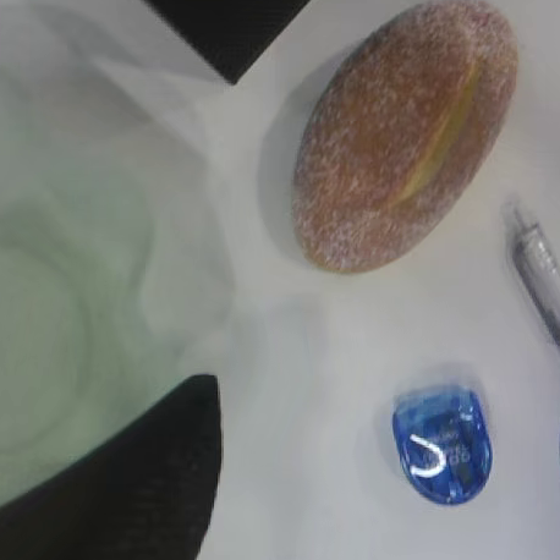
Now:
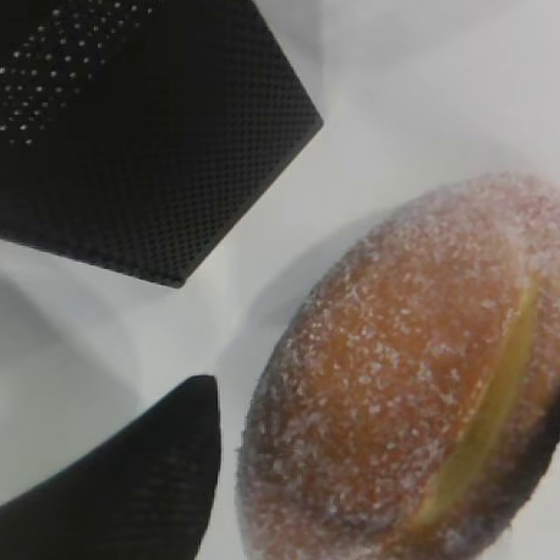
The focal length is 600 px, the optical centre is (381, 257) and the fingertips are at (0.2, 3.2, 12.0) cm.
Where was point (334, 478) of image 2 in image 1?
[357, 165]
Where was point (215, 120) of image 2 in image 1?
out of view
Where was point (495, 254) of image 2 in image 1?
[456, 41]
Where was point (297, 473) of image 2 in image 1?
[336, 164]
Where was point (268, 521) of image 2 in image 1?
[316, 196]
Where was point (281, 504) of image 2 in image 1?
[325, 183]
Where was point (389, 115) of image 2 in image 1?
out of view
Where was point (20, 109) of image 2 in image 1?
out of view
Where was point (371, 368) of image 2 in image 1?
[380, 102]
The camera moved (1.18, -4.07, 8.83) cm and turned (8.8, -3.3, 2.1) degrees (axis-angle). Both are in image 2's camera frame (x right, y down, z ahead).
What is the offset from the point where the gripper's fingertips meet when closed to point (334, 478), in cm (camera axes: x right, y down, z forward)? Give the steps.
Same point in image 1: (357, 165)
Lens distortion: small
With the camera's turn undone = (357, 165) rotated by (-8.8, 3.3, -2.1) degrees = (390, 258)
Disparity in y = 258 − 478 = -220 px
Pixels from centre = 258 − 257 = 1 px
Depth = (focal length × move down − pixels from centre × move ahead) / disparity = (600 × (-4.07) − 1 × 8.83) / (-220) = (-2442 − 8.83) / (-220) = -2450.83 / (-220) = 11.1 cm
Right of the camera = (x − centre x) × depth / focal length = (334 − 381) × 11.1 / 600 = -0.9 cm
Down from the camera = (y − centre y) × depth / focal length = (478 − 257) × 11.1 / 600 = 4.1 cm
Offset = (right, down, depth) − fingertips = (-0.9, 4.1, 11.1) − (0.2, 3.2, 12.0) = (-1.1, 0.9, -0.9) cm
Would the fingertips close on that exact spot? yes
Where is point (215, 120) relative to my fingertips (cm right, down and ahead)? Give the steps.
Same point in image 1: out of view, so can't triangulate
Depth by eye ≈ 14.7 cm
Right of the camera = (x − centre x) × depth / focal length = (215 − 381) × 14.7 / 600 = -4.1 cm
Down from the camera = (y − centre y) × depth / focal length = (120 − 257) × 14.7 / 600 = -3.4 cm
Offset = (right, down, depth) − fingertips = (-4.1, -3.4, 14.7) − (0.2, 3.2, 12.0) = (-4.3, -6.6, 2.7) cm
Would the fingertips close on that exact spot? no
